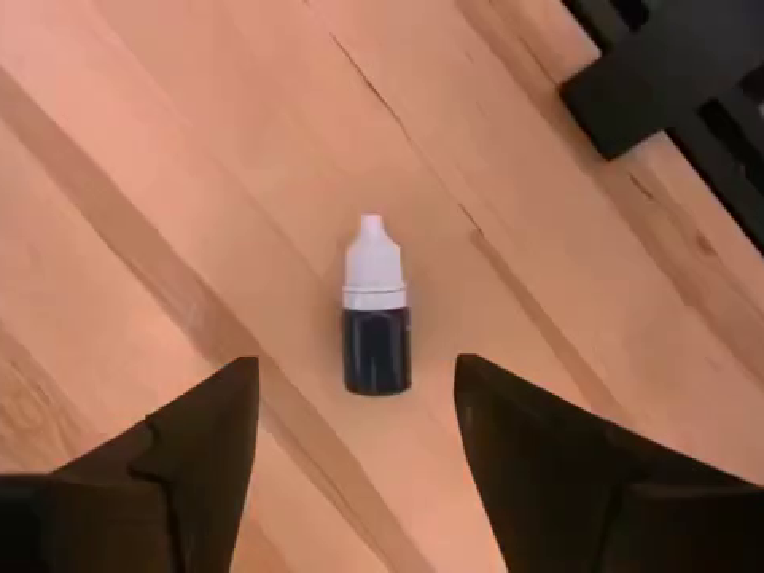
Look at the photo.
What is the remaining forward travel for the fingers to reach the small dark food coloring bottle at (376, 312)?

Approx. 1.2in.

